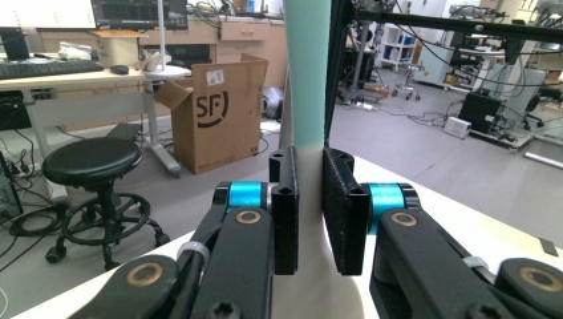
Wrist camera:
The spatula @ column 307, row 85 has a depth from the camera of 3.6 inches.
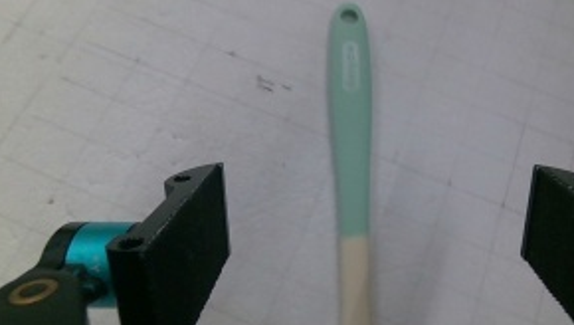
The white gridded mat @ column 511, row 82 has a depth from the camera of 7.3 inches.
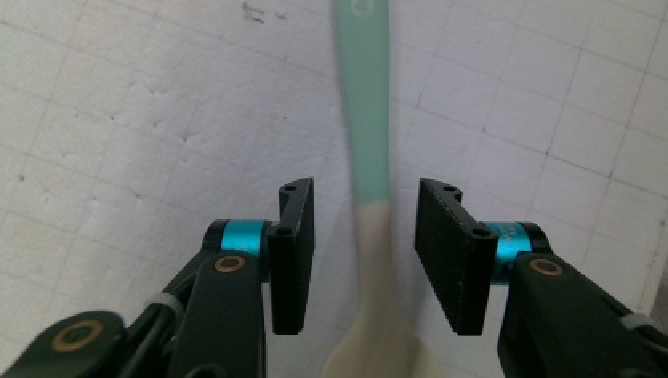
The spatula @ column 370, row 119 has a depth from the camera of 4.7 inches.
